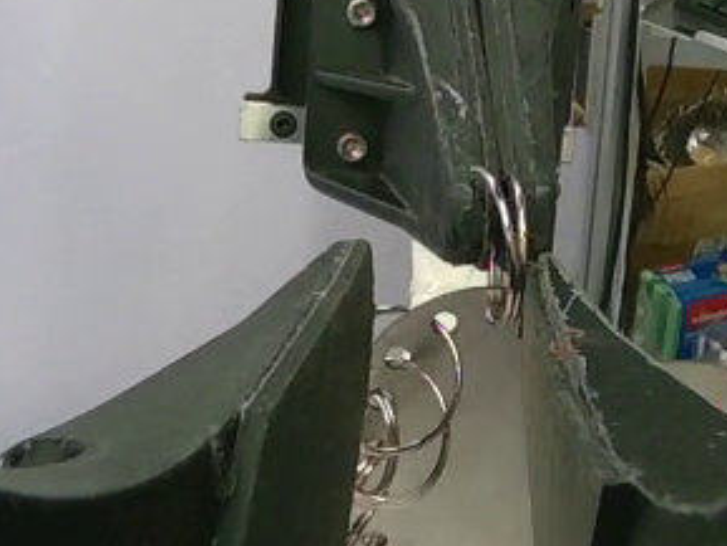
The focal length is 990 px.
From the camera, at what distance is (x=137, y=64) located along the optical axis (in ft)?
2.29

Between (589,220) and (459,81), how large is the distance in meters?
0.71

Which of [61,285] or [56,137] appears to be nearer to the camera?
[56,137]

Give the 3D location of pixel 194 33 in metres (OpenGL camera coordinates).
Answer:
(-0.117, 0.168, -0.695)

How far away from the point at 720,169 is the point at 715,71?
18.4cm

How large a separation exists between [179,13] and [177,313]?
0.25 meters

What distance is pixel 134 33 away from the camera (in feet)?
2.25

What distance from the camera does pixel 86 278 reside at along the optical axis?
78.2 centimetres

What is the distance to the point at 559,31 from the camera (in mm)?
183

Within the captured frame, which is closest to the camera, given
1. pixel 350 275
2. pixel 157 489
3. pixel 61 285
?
pixel 157 489

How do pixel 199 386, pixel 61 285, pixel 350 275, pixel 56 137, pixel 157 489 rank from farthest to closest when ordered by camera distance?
pixel 61 285, pixel 56 137, pixel 350 275, pixel 199 386, pixel 157 489

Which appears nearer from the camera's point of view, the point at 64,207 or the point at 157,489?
the point at 157,489

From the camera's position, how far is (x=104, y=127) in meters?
0.72

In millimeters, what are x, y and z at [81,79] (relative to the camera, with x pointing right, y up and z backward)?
(-193, 134, -694)

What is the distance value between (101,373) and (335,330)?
0.75 metres

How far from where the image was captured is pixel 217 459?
7.5cm

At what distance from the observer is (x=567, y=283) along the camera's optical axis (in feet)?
0.40

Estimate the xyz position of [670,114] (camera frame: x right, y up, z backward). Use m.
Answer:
(0.326, 0.168, -1.016)

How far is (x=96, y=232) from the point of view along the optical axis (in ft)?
2.50

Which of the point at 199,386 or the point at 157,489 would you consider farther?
the point at 199,386

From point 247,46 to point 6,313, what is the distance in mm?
274

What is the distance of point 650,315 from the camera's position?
2.966 feet

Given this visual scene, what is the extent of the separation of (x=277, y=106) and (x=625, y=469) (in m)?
0.17
